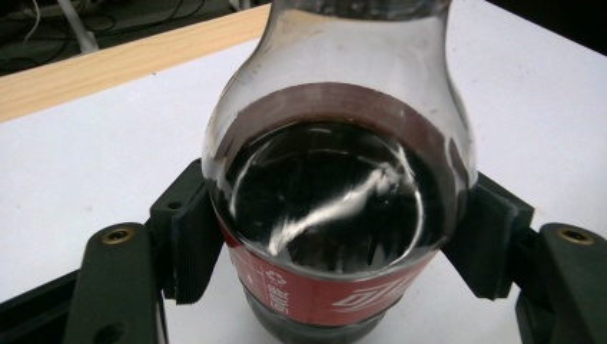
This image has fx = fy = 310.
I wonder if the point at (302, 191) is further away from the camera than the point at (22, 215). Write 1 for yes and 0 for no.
0
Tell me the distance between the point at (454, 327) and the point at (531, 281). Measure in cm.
10.6
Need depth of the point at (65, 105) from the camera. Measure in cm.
24.0
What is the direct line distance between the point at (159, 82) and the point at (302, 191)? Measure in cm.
24.8
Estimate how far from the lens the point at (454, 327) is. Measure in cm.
15.7
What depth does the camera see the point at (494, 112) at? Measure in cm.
26.1
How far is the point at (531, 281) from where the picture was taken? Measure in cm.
7.0
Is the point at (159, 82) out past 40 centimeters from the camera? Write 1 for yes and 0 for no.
0
